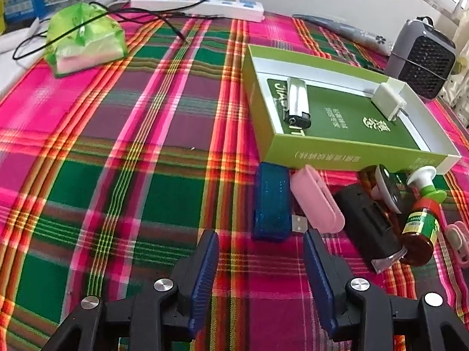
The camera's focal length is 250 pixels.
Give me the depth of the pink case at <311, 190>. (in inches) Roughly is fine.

6

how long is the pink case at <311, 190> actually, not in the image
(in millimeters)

48

